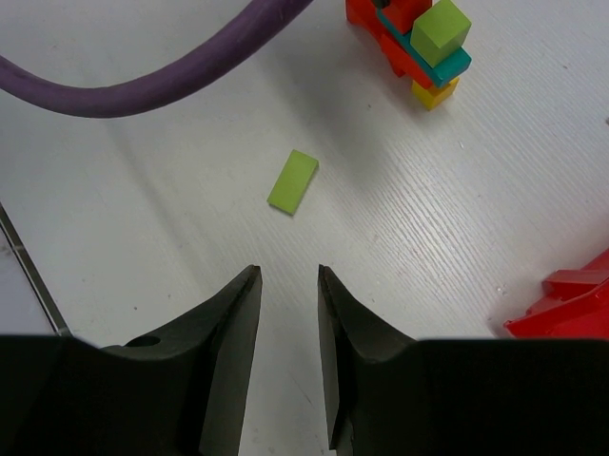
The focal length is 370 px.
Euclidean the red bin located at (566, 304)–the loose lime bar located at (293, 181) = 8 in.
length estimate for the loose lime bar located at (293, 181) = 2 in.
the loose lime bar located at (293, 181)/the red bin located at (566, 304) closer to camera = The red bin.
